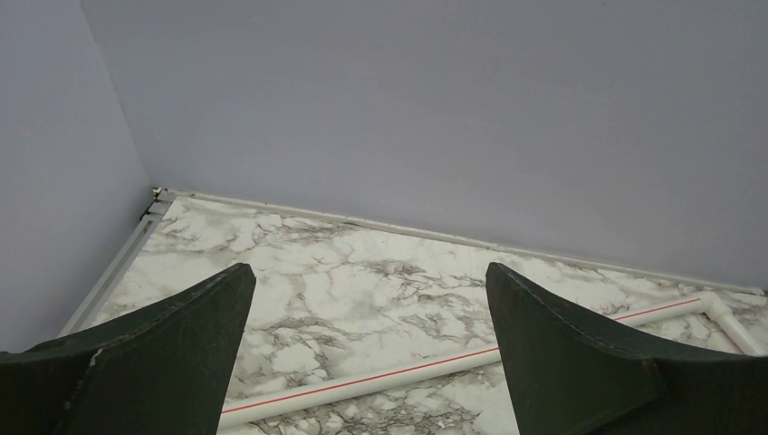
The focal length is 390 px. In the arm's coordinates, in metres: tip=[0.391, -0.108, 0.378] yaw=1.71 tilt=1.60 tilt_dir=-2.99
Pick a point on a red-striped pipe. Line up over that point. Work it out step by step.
Red-striped pipe: pixel (407, 367)
Where the gripper would land: below the image
Offset right in the image ≈ 0.089 m
Offset up in the image ≈ 0.109 m
Image right, in the arm's axes = (cos(yaw), sin(yaw)) = (cos(1.71), sin(1.71)) = (-0.139, 0.990)
Image up, in the arm's axes = (-sin(yaw), cos(yaw)) = (-0.990, -0.139)
Move = offset right * image right + offset up * image up = 0.089 * (-0.139, 0.990) + 0.109 * (-0.990, -0.139) = (-0.120, 0.073) m
Target = tip + move = (0.391, -0.108) + (-0.120, 0.073) = (0.271, -0.035) m
Length of the move = sqrt((-0.120)^2 + 0.073^2) = 0.140 m
Lined up before the move (within 0.02 m)? 0.140 >= 0.02, so no
